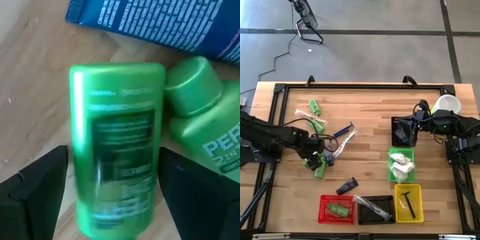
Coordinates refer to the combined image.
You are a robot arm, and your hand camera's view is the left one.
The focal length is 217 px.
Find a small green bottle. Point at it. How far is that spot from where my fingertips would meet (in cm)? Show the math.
Where the fingertips would meet: pixel (110, 159), depth ≈ 11.0 cm
Small green bottle: pixel (117, 133), depth ≈ 7.4 cm
Forward = object depth − fingertip depth = 7.4 − 11.0 = -3.6 cm
Right of the fingertips ≈ -0.1 cm
Down from the fingertips ≈ -1.5 cm
Straight-line distance = √(forward² + right² + down²) = √((-3.6)² + (-0.1)² + (-1.5)²) = 3.9 cm
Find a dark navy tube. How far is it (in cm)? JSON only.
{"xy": [176, 27], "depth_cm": 7.6}
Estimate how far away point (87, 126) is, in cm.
7.4
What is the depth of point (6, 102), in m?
0.090
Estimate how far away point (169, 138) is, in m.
0.108
